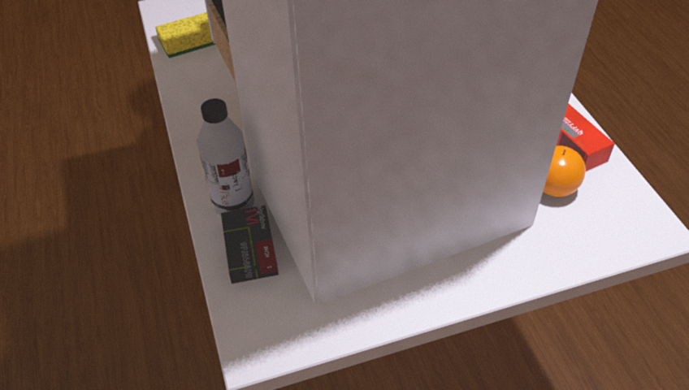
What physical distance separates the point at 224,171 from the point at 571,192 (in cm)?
44.7

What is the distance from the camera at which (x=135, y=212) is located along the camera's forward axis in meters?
1.736

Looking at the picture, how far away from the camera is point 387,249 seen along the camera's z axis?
2.633ft

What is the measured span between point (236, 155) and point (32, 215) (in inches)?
43.51

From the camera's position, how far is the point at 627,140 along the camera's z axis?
1874 millimetres

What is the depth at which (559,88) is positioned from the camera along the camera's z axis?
2.374ft

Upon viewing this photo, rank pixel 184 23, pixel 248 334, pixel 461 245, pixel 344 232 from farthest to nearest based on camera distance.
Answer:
1. pixel 184 23
2. pixel 461 245
3. pixel 248 334
4. pixel 344 232

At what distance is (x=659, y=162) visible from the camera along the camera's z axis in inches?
71.60

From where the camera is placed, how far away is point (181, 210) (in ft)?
5.705

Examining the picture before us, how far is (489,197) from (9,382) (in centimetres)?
112.7

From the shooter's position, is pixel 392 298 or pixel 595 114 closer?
pixel 392 298

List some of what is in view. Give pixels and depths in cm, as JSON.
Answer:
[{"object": "sponge", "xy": [185, 35], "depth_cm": 115.1}]

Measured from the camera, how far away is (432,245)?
2.745 feet

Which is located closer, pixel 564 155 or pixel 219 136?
pixel 219 136

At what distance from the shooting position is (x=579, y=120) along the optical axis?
0.979 m

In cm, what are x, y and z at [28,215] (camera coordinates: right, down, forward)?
(-79.0, 5.2, 173.6)

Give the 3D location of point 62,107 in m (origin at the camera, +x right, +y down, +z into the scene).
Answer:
(-0.813, -0.252, 2.009)

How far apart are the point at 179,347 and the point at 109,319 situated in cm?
18.1
